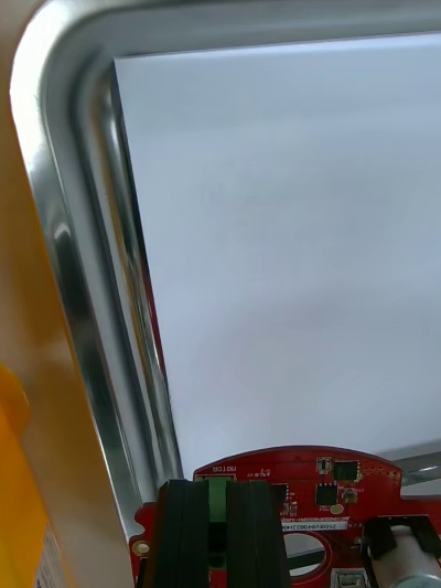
In camera coordinates, the metal tray at (78, 279) has a depth of 5.9 inches.
The camera sees point (60, 484) at a depth of 8.6 inches.
With point (367, 91) set to zero depth, point (211, 419) sits at 1.9 inches.
